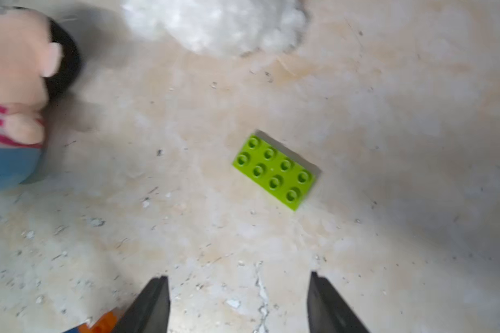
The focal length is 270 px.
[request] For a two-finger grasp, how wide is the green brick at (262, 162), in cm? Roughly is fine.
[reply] 3
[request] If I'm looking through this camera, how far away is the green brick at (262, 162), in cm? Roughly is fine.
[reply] 22
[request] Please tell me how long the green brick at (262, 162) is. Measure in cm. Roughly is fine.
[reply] 6
